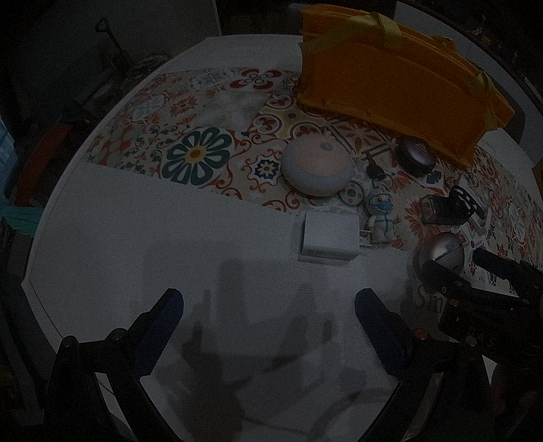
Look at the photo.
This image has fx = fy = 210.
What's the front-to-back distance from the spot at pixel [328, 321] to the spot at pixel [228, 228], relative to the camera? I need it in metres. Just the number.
0.036
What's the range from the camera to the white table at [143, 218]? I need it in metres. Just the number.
0.205
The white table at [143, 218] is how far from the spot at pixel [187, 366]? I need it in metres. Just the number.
0.163
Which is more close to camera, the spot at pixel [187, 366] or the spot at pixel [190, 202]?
spot at pixel [187, 366]
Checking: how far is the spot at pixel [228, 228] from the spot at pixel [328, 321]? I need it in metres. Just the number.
0.122
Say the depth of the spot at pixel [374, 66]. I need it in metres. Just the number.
0.156
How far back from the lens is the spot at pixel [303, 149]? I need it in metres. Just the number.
0.183
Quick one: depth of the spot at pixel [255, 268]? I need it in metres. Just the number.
0.178
